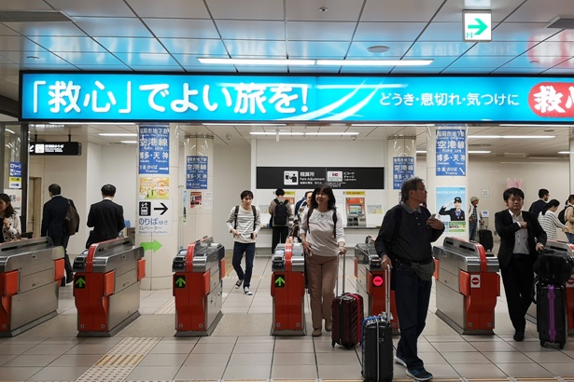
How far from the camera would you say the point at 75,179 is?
12.8 metres

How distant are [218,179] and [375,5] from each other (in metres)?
11.0

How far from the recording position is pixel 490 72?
19.9 feet

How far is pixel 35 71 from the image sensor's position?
5.28 m

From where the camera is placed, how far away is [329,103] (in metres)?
5.11

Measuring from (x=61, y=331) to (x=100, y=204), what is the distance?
2.13 metres

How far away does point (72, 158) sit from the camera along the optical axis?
12.9 meters

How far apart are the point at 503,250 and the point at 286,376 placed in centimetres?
273

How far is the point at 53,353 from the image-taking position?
4.94 metres

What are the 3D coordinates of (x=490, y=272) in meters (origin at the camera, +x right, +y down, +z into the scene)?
(2.21, 0.89, 5.23)

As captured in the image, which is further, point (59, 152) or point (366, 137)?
point (366, 137)

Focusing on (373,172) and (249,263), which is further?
(373,172)

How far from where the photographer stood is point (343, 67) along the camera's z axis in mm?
5908

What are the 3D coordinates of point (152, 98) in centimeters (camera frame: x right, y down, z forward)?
(-135, -93, 509)

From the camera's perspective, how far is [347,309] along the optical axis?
4830 millimetres

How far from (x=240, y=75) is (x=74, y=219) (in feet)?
15.1

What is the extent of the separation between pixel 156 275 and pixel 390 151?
7093 millimetres

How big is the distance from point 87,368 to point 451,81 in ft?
14.6

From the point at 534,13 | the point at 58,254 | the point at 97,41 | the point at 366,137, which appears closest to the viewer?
the point at 534,13

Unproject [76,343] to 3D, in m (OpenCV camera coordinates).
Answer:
(-2.20, 1.60, 5.28)

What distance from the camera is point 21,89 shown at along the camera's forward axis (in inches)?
205

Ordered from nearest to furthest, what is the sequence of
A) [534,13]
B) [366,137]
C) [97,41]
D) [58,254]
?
1. [534,13]
2. [97,41]
3. [58,254]
4. [366,137]

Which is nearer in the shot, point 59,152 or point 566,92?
point 566,92
